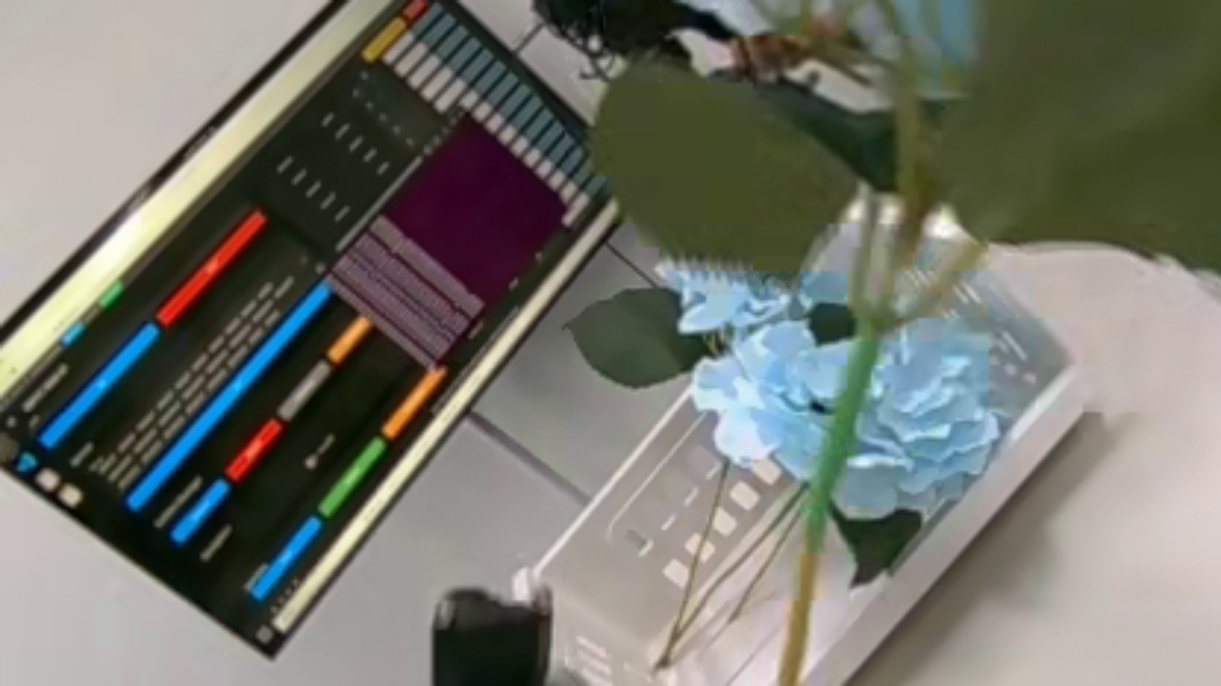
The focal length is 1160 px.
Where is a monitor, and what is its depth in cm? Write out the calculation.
Pixel: (298, 295)
Edges: (100, 537), (499, 39)
Apparent size = √((499 − 100)² + (537 − 39)²) = 638 px
Physical size ≈ 108.0 cm
Distance = focal length × physical size ÷ apparent size = 1160 × 108.0 ÷ 638 = 196.4 cm
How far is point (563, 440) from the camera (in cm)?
246.2
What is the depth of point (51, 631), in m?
2.422
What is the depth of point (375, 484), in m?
1.995
